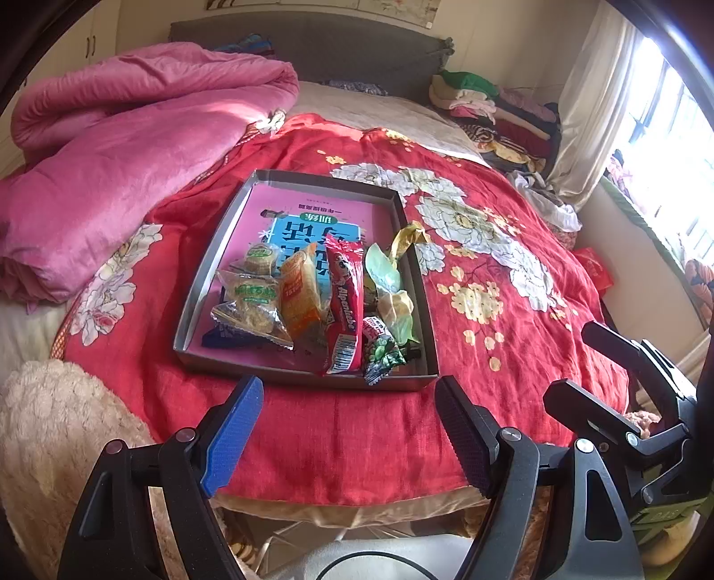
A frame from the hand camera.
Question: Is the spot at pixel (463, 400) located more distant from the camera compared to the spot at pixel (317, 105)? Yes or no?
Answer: No.

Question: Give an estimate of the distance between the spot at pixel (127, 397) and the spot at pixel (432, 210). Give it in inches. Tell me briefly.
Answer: Just about 19.3 inches.

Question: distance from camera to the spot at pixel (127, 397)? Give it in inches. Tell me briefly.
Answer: Approximately 6.8 inches.

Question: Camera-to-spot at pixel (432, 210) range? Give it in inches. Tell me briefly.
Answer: I'd estimate 17.2 inches.

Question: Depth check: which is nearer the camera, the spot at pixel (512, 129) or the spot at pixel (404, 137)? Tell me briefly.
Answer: The nearer one is the spot at pixel (404, 137).

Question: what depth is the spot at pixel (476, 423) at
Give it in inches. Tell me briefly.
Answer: The camera is 3.0 inches from the spot at pixel (476, 423).

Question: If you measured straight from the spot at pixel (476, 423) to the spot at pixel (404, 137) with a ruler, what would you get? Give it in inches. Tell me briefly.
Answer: About 30.2 inches, straight-line.

